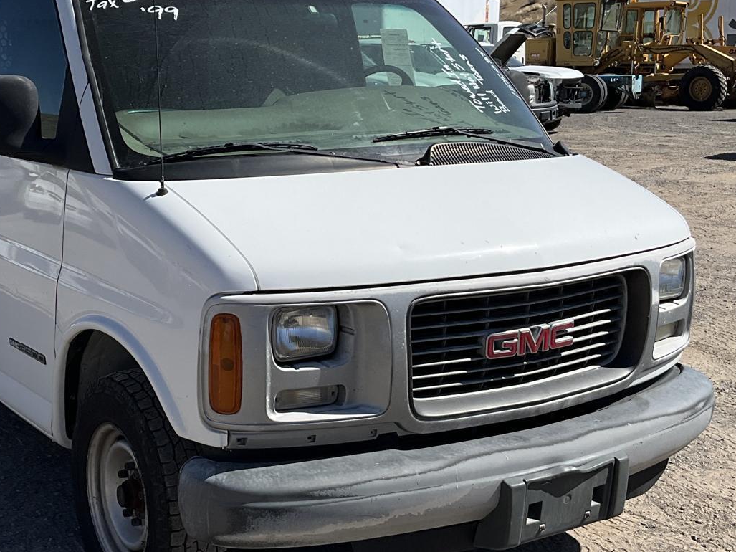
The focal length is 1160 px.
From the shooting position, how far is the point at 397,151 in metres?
4.10

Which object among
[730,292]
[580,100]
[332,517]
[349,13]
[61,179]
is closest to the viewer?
[332,517]

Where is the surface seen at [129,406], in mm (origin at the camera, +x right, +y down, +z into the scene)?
(-730, 398, 3512)

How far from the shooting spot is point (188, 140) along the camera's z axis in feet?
12.6

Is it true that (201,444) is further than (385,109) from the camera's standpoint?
No

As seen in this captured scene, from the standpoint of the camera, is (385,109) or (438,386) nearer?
(438,386)

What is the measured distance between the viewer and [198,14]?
4246 mm

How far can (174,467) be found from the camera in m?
3.42

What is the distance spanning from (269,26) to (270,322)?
1.61 metres

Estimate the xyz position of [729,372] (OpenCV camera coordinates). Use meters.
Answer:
(2.09, 0.56, 7.02)

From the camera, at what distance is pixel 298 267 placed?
3229mm

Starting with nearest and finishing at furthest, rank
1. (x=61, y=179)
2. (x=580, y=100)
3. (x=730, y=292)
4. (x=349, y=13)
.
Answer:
1. (x=61, y=179)
2. (x=349, y=13)
3. (x=730, y=292)
4. (x=580, y=100)

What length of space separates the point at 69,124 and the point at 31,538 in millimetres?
1650

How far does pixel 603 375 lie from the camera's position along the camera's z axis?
12.7 ft

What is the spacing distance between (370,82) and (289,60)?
0.37 m

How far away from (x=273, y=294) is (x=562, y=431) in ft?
3.53

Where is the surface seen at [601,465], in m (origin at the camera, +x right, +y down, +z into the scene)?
(0.71, 0.58, 3.65)

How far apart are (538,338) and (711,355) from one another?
407cm

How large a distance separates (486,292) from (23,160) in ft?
5.93

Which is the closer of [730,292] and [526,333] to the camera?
[526,333]

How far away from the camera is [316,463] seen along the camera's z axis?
3.29 m

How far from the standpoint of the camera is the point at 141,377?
3572 millimetres

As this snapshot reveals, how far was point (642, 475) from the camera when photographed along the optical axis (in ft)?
13.2
